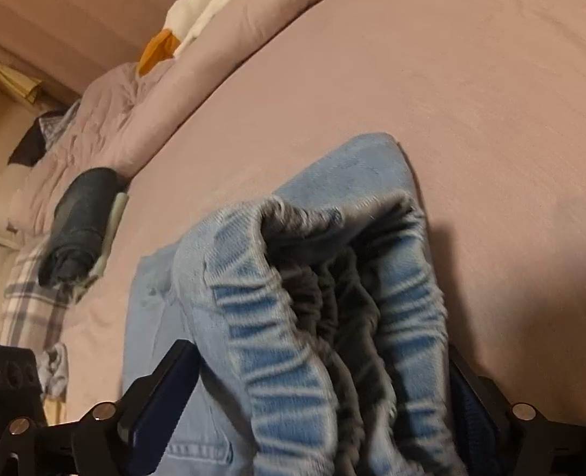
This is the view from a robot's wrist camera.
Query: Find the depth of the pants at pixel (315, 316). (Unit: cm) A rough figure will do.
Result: 10 cm
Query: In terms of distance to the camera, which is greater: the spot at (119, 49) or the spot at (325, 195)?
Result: the spot at (119, 49)
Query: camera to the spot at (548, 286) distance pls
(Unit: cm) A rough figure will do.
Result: 8 cm
